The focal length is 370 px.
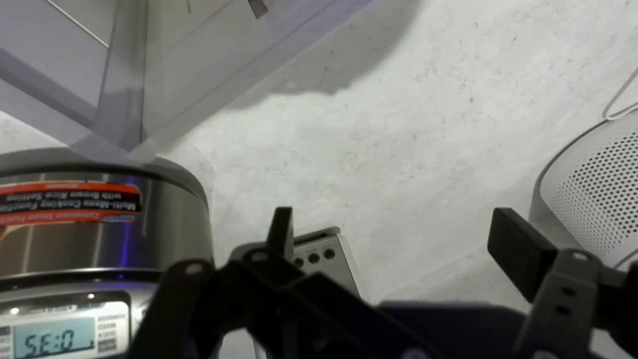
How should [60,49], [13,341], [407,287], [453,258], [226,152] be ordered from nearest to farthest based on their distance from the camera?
1. [13,341]
2. [226,152]
3. [60,49]
4. [453,258]
5. [407,287]

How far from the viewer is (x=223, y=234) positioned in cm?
48.5

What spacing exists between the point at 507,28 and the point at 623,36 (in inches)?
6.70

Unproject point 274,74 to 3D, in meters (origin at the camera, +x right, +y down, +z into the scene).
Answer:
(-0.042, -0.096, 0.328)

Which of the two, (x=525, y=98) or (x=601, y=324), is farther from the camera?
(x=525, y=98)

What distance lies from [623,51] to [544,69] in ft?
0.353

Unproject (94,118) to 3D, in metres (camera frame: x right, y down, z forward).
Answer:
(-0.240, -0.066, 0.387)

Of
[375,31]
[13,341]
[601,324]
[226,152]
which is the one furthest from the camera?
[226,152]

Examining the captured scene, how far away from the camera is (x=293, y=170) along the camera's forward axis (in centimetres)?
43.0

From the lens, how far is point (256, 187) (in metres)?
0.434

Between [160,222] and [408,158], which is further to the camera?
[408,158]

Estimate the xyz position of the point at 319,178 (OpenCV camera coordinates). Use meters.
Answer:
(-0.002, -0.003, 0.455)

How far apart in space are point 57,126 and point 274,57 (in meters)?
0.201

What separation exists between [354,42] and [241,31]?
6.49 inches

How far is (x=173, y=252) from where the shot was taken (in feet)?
0.934

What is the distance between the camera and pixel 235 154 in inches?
15.15

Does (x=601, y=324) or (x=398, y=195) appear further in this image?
(x=398, y=195)

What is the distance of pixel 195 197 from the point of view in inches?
14.04

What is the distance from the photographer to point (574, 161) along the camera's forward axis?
1.842 ft

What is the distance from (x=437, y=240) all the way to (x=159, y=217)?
21.28 inches

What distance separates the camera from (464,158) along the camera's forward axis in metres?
0.515

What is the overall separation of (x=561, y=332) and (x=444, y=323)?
0.024m

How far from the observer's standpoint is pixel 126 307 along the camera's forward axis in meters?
0.246
